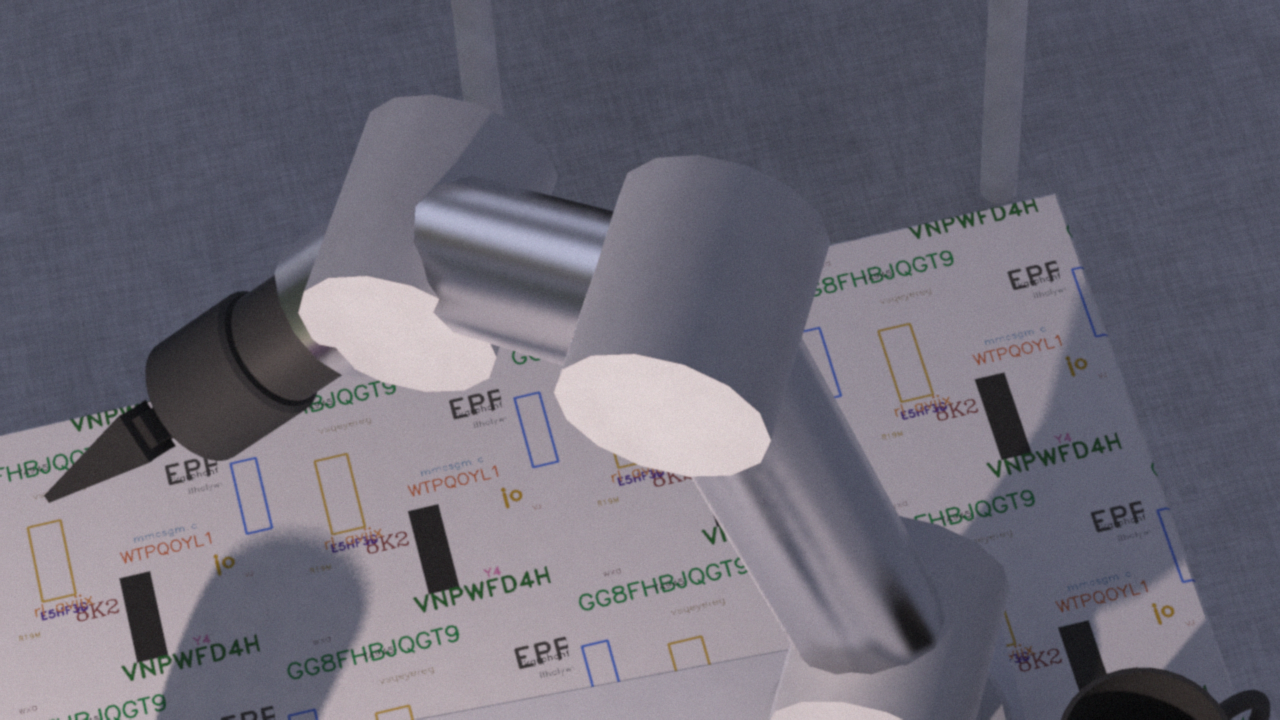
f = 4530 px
Prompt: Need the farther of the point at (1233, 640) and the point at (337, 322) from the camera.
Response: the point at (1233, 640)

Prompt: Need the farther of the point at (1278, 15) and the point at (462, 682) from the camera.
Response: the point at (1278, 15)

Prompt: Taking 600 centimetres as the threshold, is the point at (227, 398) beyond it from the camera? (Y/N)
Response: N

Prompt: Between the point at (463, 606) and the point at (337, 322), what's the distance?
Response: 29 centimetres

Prompt: Tell me the distance from the viewpoint to the point at (463, 606).
Response: 245 centimetres

Prompt: If I'm looking through this camera, how far away is the point at (67, 490)?
Response: 233 centimetres

Prompt: How far off is the point at (227, 398) from the point at (1278, 15)?
Response: 142 centimetres

